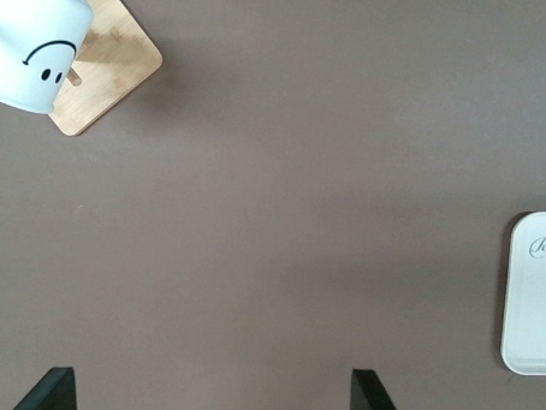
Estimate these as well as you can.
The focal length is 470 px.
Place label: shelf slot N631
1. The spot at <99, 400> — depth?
approx. 631 mm
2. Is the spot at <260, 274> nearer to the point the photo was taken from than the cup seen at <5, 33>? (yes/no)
no
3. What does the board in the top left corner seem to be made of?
Light-coloured wood
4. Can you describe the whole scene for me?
The view looks down on a plain grey-brown surface that is mostly empty. At the top left, a white object with a simple face drawn on it is on a light-coloured board, and a white item with rounded corners is partly in view at the right edge. Two dark gripper tips show along the bottom.
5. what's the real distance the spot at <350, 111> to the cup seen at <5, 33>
approx. 407 mm
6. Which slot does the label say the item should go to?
The label says it should go to shelf slot N631.
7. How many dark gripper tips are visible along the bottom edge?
There are two dark gripper tips.
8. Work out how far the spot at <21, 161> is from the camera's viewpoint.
approx. 591 mm
